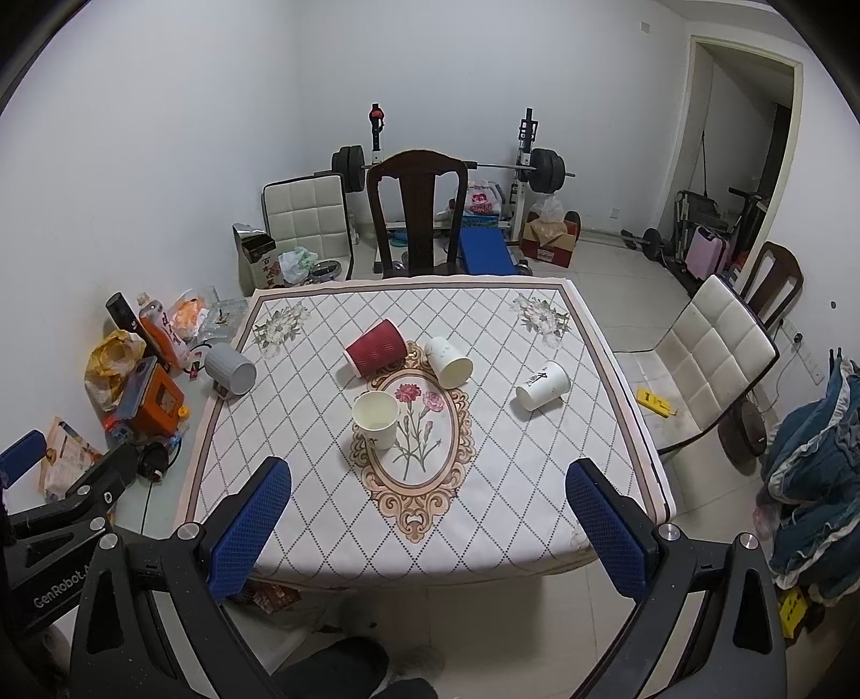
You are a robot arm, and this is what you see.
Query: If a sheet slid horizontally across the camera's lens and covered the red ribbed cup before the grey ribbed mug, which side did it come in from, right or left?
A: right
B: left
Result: A
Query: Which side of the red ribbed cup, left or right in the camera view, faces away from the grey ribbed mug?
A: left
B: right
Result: B
